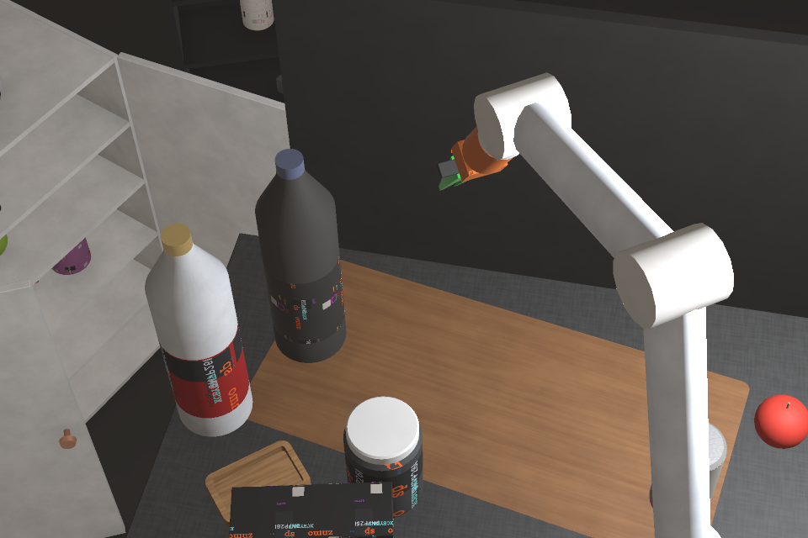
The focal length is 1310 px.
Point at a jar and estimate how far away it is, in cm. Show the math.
Location: (385, 449)
Edges: (345, 458), (422, 456)
Apparent size = sqrt((422 - 345)**2 + (458 - 456)**2) = 77 px
True size ~ 8.1 cm
Distance from the camera = focal length * true size / apparent size = 1310 * 8.1 / 77 = 137.8 cm
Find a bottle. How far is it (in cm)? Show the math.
Location: (301, 261)
Edges: (262, 261), (338, 250)
Apparent size = sqrt((338 - 262)**2 + (261 - 250)**2) = 77 px
True size ~ 8.5 cm
Distance from the camera = focal length * true size / apparent size = 1310 * 8.5 / 77 = 144.6 cm
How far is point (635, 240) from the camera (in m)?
1.104
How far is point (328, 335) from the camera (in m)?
1.561
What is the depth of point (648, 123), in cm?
178.2
